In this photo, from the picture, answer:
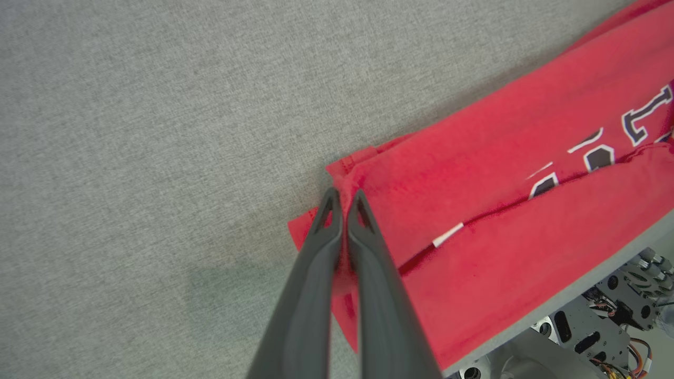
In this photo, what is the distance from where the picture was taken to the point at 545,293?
17.8cm

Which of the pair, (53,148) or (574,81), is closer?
(53,148)

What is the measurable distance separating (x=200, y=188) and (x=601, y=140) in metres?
0.267

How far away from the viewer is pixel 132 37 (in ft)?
0.438

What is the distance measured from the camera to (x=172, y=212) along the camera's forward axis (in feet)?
0.452

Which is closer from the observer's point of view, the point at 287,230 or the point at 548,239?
the point at 287,230

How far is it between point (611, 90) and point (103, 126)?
1.051 feet

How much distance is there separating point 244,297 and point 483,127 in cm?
17.3

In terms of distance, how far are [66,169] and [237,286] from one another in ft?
0.365

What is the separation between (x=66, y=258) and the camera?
0.132 m

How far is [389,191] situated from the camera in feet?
0.502

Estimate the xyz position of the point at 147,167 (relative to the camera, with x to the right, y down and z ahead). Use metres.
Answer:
(-0.101, -0.007, 0.135)

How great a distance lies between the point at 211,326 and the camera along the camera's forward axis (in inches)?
5.73

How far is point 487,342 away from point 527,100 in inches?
6.84

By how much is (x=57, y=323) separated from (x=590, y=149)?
35.5cm

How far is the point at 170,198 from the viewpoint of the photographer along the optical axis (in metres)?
0.137

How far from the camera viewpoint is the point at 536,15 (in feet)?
0.534

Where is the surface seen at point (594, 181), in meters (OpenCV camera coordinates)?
(0.183, 0.001, 0.174)

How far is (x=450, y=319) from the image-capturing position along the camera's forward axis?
0.540ft

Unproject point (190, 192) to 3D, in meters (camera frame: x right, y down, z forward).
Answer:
(-0.079, 0.007, 0.139)
